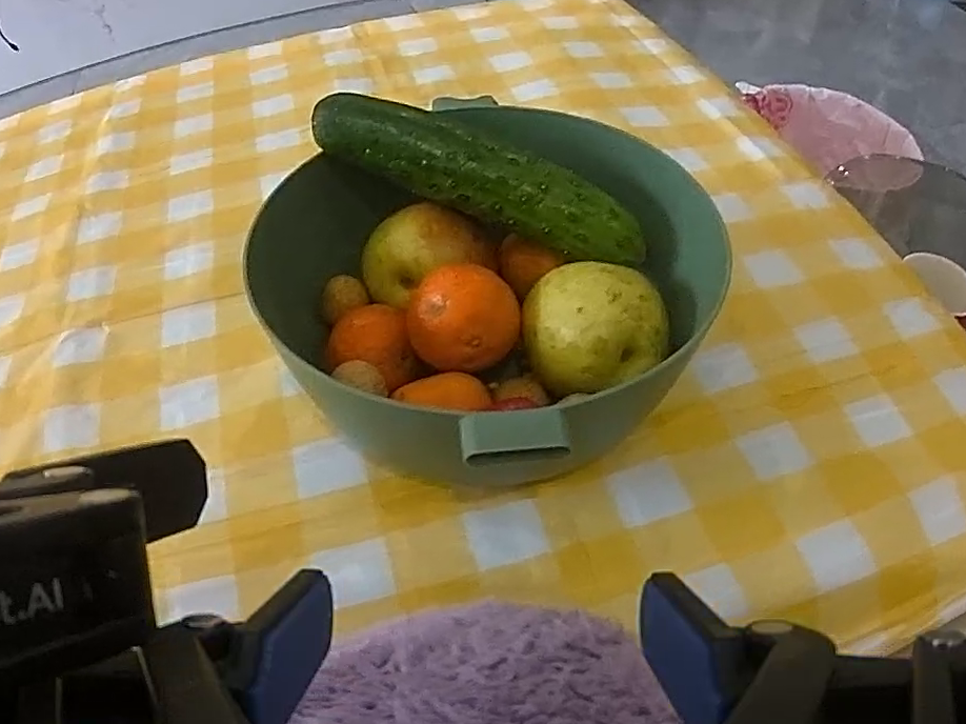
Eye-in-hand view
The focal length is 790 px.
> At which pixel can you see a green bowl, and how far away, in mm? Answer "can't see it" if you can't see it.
(515, 439), 244 millimeters
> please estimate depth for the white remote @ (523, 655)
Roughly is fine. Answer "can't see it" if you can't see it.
can't see it
